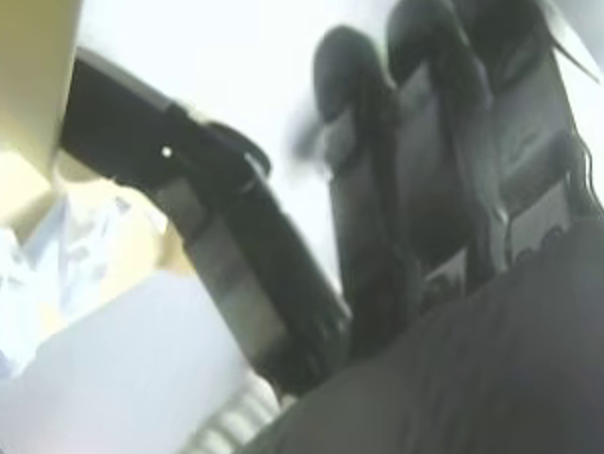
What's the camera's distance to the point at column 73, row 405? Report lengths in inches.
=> 10.3 in
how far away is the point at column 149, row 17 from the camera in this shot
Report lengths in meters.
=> 0.192 m
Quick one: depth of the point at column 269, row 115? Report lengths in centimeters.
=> 27.0 cm
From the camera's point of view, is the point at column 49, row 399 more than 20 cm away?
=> yes
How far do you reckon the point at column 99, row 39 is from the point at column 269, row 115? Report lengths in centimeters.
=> 9.9 cm
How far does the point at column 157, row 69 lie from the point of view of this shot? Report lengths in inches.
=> 8.1 in
